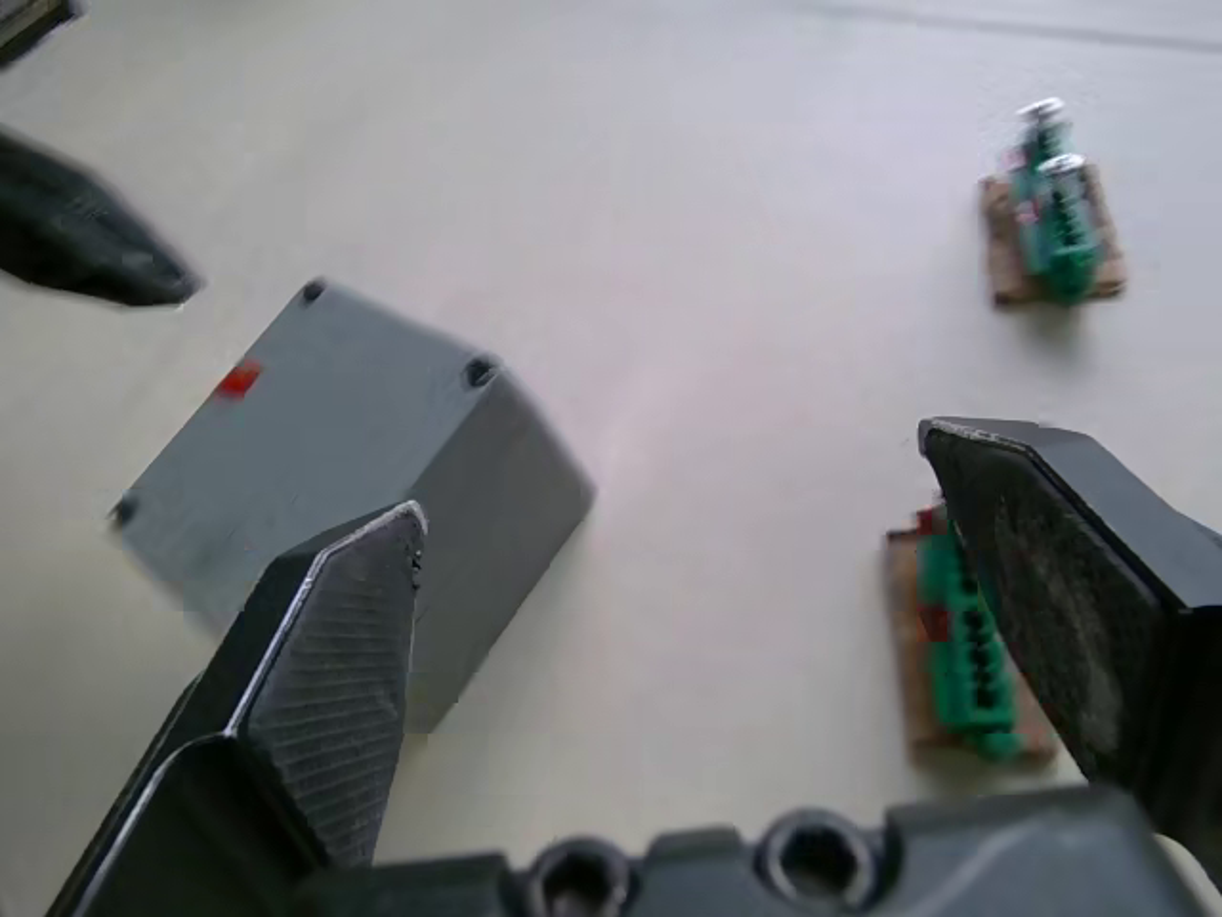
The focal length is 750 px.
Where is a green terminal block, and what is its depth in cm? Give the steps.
Pixel: (1058, 234)
Endpoints: (1015, 211), (1088, 196)
Span in the image = sqrt((1088 - 1015)^2 + (211 - 196)^2) = 75 px
Actual span: about 1.7 cm
Depth = focal length * actual span / span in the image = 750 * 1.7 / 75 = 17.0 cm
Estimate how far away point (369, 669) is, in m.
0.079
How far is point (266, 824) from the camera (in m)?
0.062
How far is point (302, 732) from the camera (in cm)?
6.6
